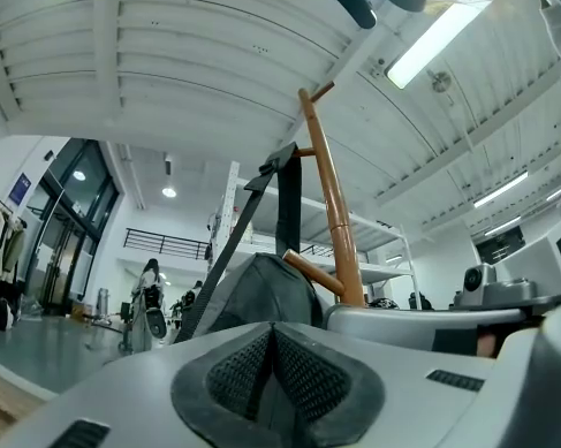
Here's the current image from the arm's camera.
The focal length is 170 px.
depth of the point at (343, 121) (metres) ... 1.7
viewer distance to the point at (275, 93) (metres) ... 1.4
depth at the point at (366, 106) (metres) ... 1.5
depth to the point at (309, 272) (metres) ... 0.2
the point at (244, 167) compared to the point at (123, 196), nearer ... point at (244, 167)
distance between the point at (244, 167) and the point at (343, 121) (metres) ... 1.3
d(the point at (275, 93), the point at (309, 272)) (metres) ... 1.7
